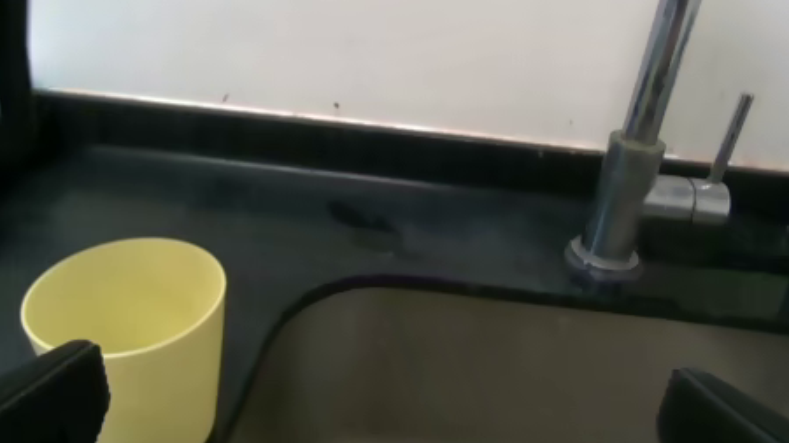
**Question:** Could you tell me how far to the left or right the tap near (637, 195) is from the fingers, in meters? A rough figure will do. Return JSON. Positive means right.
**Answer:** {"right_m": 0.16}

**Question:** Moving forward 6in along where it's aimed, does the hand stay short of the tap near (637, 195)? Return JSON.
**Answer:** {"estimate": true}

